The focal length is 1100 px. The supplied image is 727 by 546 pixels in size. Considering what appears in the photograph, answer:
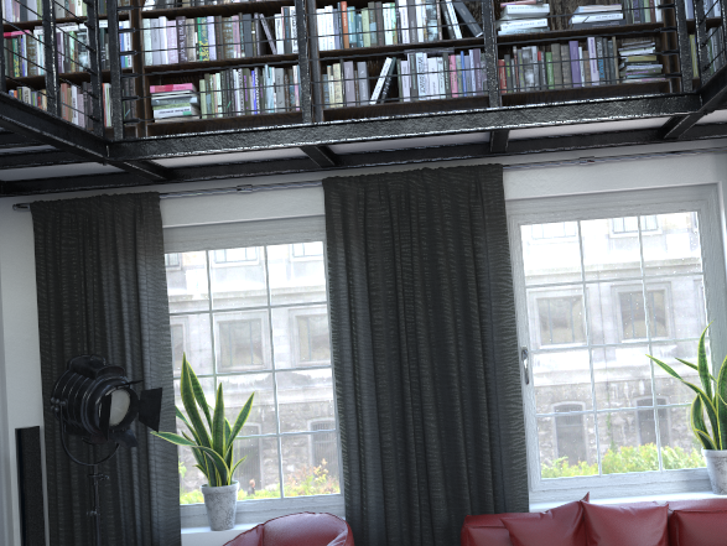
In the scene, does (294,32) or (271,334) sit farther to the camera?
(271,334)

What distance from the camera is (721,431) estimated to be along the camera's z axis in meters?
5.51

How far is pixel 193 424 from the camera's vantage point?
5.71 meters

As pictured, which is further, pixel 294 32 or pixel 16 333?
pixel 16 333

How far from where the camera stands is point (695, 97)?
15.5ft

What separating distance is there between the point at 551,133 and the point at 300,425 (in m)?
2.04

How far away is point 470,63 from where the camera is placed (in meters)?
5.58

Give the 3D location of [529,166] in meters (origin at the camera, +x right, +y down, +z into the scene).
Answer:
(0.86, -0.55, 5.62)

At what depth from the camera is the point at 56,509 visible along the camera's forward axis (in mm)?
5821

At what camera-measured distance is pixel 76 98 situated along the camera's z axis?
5687 mm

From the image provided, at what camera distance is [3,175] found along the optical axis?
569 cm

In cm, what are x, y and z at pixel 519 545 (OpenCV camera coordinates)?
(73, 126, 511)

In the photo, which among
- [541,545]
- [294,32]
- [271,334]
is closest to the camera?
[541,545]

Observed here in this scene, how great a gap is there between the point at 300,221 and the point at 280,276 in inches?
12.6

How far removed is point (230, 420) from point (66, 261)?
120cm

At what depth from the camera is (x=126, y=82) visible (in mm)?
5658

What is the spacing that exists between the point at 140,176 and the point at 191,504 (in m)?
1.77

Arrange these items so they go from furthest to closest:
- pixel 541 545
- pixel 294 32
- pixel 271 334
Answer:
pixel 271 334, pixel 294 32, pixel 541 545

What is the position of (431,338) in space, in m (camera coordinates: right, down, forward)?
(0.35, 0.34, 5.65)

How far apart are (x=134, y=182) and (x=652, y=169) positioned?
8.93ft

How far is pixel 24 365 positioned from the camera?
5948 millimetres

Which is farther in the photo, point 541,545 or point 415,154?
point 415,154

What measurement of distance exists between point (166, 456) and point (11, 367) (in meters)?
0.98
